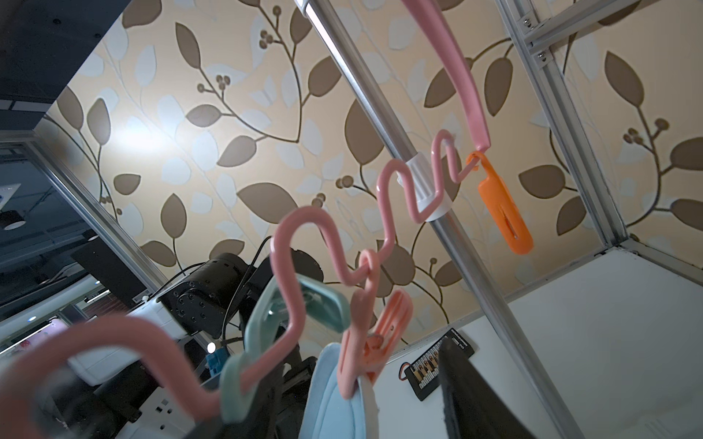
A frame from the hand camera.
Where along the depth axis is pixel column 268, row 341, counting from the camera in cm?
8.5
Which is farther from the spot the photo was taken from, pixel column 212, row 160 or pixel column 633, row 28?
pixel column 212, row 160
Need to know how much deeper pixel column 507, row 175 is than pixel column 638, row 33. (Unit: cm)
23.3
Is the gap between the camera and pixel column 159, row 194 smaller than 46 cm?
Nope.
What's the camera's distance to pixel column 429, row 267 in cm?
61.6
